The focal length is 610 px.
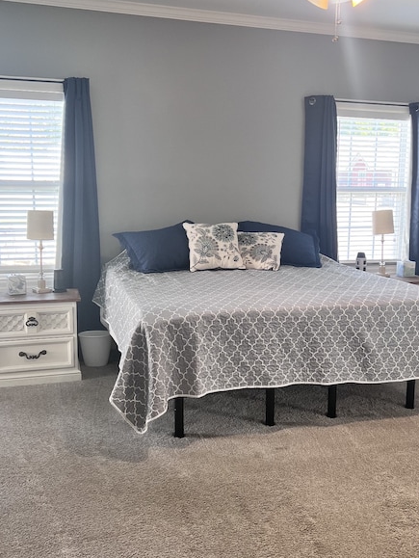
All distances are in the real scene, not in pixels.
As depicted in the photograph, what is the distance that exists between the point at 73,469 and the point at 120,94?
2914mm

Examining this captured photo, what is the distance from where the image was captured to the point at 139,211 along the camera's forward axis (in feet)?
15.8

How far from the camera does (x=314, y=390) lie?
12.7ft

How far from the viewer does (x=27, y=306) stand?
4.06 metres

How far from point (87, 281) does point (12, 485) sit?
6.96 ft

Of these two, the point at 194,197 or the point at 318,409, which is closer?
the point at 318,409

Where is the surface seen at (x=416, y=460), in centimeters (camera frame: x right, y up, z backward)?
(101, -88, -291)

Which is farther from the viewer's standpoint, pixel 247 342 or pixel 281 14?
pixel 281 14

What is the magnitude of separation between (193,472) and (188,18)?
3.46 meters

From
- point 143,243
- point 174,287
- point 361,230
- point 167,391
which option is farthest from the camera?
point 361,230

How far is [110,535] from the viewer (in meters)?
2.34

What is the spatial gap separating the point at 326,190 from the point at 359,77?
1.04 meters

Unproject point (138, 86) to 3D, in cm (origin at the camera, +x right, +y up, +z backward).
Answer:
(-54, 148, -471)

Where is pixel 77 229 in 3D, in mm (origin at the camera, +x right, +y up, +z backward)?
(-977, 366, -4604)

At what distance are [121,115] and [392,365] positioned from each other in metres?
2.76

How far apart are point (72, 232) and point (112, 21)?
1599 mm

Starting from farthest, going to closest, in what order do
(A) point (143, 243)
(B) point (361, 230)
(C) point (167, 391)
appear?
(B) point (361, 230)
(A) point (143, 243)
(C) point (167, 391)

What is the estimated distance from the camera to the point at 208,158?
4.92 m

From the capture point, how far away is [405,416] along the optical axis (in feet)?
11.4

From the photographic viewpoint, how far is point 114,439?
3.20 m

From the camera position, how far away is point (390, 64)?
17.2 ft

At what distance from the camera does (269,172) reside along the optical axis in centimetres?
507

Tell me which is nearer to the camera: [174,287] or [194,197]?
[174,287]
